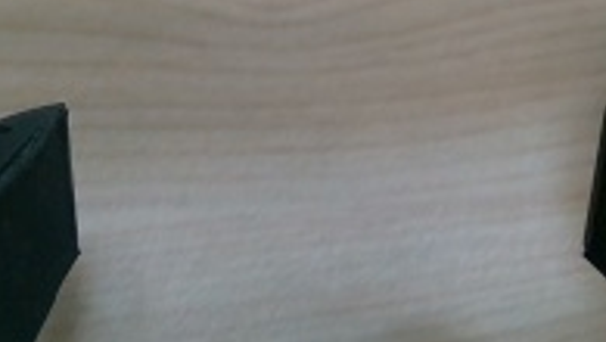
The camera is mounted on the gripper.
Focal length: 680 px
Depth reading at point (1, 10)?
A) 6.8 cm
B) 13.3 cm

B

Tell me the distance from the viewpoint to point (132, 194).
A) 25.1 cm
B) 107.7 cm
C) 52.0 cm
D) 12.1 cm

D

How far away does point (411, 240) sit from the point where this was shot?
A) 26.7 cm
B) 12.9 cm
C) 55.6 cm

B

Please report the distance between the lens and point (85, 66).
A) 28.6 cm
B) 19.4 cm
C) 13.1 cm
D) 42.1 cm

C

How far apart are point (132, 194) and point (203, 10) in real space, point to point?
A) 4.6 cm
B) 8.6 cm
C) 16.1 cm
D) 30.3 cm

A

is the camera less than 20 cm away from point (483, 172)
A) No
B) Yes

B

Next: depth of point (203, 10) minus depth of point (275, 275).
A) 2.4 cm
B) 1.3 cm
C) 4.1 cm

A

